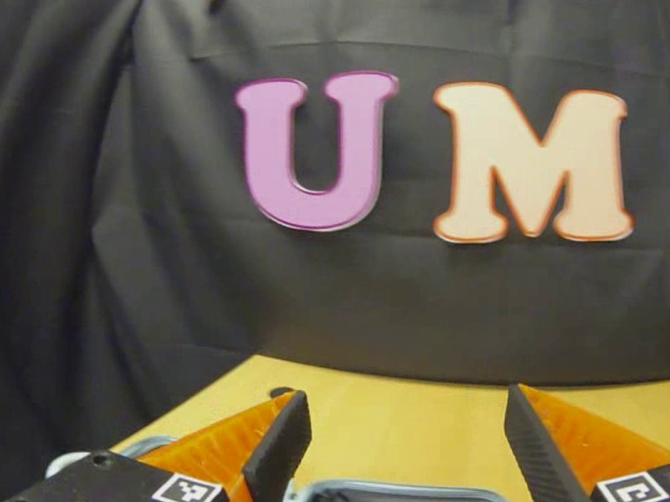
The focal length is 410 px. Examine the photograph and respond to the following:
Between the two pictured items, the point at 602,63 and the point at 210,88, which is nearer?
the point at 602,63

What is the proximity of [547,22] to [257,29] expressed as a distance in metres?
0.559

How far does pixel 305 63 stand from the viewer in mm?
665

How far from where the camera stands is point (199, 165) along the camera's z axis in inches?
30.68

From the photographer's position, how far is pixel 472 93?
0.567 meters

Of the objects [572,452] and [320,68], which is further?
[320,68]

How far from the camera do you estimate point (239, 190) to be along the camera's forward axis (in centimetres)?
75.9

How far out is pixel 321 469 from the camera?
0.467 m

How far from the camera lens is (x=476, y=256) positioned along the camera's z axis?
24.61 inches

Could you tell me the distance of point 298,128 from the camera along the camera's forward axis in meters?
0.682

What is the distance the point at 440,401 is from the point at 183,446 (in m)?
0.619

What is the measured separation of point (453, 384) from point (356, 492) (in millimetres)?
400

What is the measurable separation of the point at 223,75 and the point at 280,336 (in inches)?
24.49

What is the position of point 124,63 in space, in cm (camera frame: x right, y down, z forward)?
(-54.5, -49.5, 78.2)

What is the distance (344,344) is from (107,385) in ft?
2.114

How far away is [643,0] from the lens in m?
0.422

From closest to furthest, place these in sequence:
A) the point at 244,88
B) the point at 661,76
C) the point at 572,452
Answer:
the point at 572,452 < the point at 661,76 < the point at 244,88

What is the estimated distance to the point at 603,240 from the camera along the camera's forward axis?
0.543 metres

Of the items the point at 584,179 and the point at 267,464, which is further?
the point at 584,179

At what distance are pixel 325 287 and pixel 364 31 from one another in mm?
540

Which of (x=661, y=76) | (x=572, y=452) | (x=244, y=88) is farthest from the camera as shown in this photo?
(x=244, y=88)

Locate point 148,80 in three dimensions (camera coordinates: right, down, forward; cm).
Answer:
(-45.2, -42.8, 77.3)

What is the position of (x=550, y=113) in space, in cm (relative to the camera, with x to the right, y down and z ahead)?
(33.8, -25.1, 53.4)
